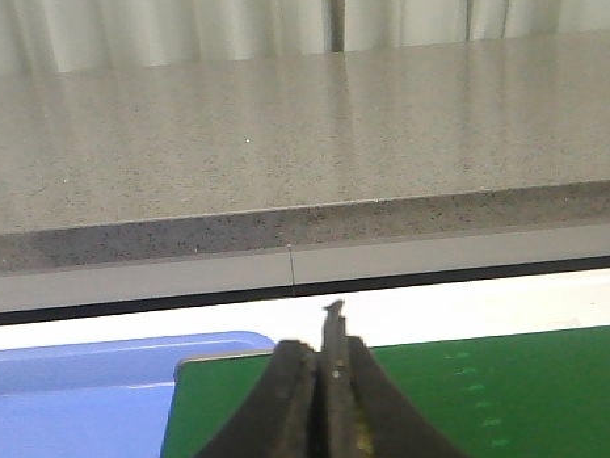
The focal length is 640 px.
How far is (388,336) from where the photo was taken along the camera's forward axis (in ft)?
1.771

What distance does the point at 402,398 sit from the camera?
89mm

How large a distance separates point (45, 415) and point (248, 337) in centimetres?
15.9

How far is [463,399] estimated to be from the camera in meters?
0.375

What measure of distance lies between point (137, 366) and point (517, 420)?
0.932 feet

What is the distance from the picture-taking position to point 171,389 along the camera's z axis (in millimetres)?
497

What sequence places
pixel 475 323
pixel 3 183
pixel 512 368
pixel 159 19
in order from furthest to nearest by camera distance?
pixel 159 19 > pixel 3 183 > pixel 475 323 > pixel 512 368

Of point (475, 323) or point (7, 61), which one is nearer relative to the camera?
point (475, 323)

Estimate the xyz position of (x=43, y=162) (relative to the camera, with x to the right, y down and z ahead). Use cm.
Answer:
(-28.7, -7.3, 71.7)

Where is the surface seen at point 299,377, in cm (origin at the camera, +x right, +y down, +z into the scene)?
(-0.1, 2.3, 9.8)

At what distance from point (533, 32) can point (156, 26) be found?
656mm

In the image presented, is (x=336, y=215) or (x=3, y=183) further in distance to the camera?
(x=3, y=183)

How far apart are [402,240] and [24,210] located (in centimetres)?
34.8

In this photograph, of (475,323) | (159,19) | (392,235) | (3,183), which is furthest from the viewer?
(159,19)

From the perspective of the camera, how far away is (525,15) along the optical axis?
1.122 m

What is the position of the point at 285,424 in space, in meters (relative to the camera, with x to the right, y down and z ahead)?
(-0.003, 0.025, 0.083)

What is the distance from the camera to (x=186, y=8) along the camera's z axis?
1.106 m

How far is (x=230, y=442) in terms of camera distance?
8.0cm

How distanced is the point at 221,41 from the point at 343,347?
1.088m

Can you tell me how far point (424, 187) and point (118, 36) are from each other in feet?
2.474

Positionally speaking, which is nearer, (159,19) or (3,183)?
(3,183)

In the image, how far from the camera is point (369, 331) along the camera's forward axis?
55.0 cm

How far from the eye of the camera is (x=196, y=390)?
39.9 cm
